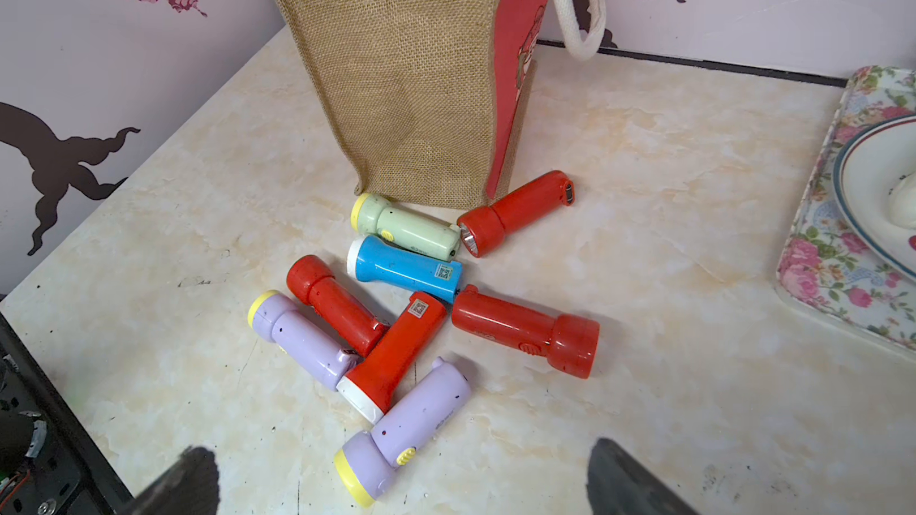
<question>Would sliding the pale green flashlight at [417, 233] a little rightward in the image bring it nearer to the red flashlight at [564, 337]?</question>
<answer>yes</answer>
<question>Poking the red flashlight at [564, 337] so it drifts toward the pale green flashlight at [417, 233]: right or left side, as the camera sees it?</question>
<answer>right</answer>
<question>Would the red flashlight at [564, 337] have a smaller row number than the lilac flashlight at [376, 453] in an image array where row 0 is the top?</question>
<answer>yes</answer>
<question>Reading the image line by line, starting at the top like a page of text, which of the red flashlight at [564, 337] or the lilac flashlight at [376, 453] comes later?</question>
<answer>the lilac flashlight</answer>
